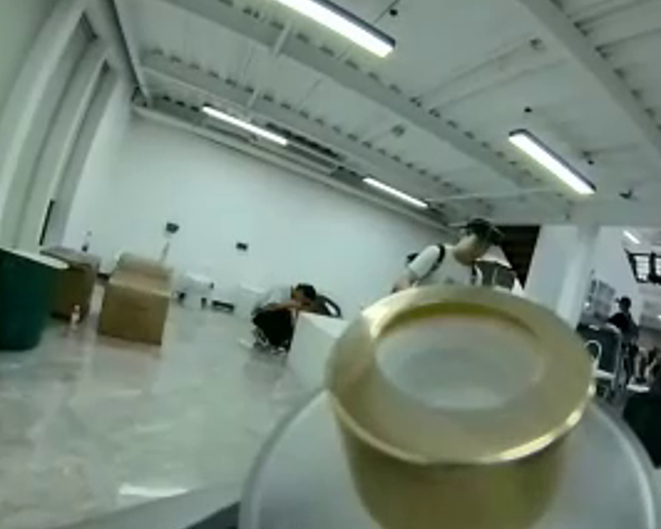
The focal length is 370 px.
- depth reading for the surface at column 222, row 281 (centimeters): 562
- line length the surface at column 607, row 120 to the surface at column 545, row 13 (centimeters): 139
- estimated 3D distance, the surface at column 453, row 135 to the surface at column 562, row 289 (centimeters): 247
